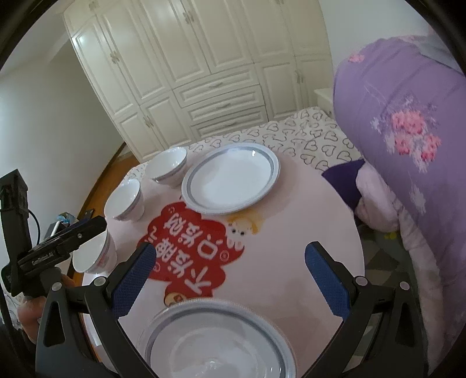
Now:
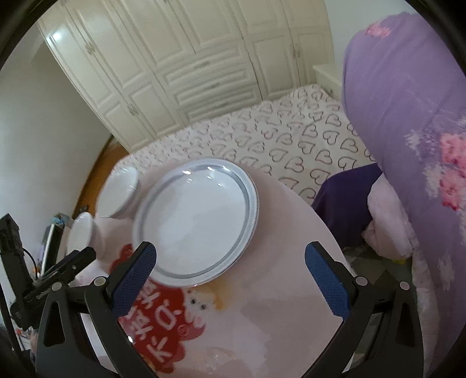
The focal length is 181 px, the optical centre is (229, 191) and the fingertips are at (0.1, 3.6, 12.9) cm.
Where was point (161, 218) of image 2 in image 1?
[204, 181]
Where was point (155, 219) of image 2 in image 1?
[199, 182]
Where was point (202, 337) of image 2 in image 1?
[241, 258]
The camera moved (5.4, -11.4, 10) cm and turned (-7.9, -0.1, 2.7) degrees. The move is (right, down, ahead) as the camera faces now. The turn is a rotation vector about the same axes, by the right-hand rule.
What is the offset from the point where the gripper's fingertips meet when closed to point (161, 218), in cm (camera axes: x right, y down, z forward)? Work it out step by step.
Same point in image 1: (204, 181)
Lens distortion: small
With the camera's turn undone = (204, 181) rotated by (7.9, 0.1, -2.7) degrees = (203, 157)
Parallax in y = 157 - 218 = -61 px
Pixels from centre = 157 - 191 = -34 px
Depth = (focal length * move down - pixels from centre * move ahead) / parallax = (181 * (-11.4) - (-34) * 10) / (-61) = (-2063.4 - (-340)) / (-61) = -1723.4 / (-61) = 28.3 cm
Right of the camera ≈ -11.4 cm
Down from the camera ≈ 4.5 cm
From the fingertips = (right, down, depth) - fingertips = (-11.4, 4.5, 28.3) - (0.1, 3.6, 12.9) = (-11.5, 0.9, 15.4) cm
Would the fingertips close on that exact spot? no
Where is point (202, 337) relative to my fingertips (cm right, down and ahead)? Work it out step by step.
Same point in image 1: (241, 258)
Lens distortion: too large to triangulate
Depth ≈ 16.1 cm
Right of the camera ≈ -3.2 cm
Down from the camera ≈ 17.4 cm
From the fingertips = (right, down, depth) - fingertips = (-3.2, 17.4, 16.1) - (0.1, 3.6, 12.9) = (-3.3, 13.8, 3.2) cm
Would the fingertips close on that exact spot? no
